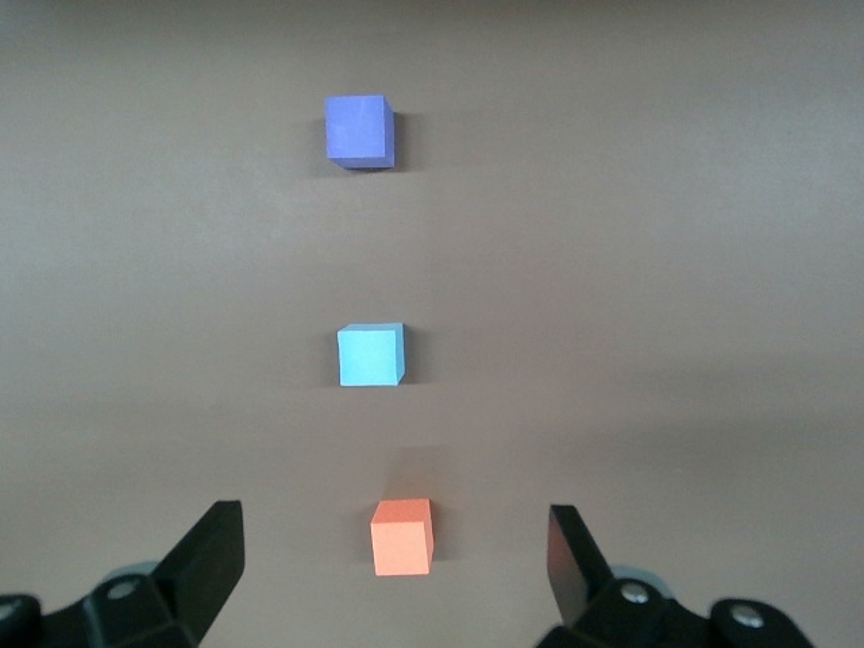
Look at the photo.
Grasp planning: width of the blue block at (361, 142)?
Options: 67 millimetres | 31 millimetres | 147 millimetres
67 millimetres
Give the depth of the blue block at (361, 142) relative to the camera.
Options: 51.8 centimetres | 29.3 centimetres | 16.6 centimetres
51.8 centimetres
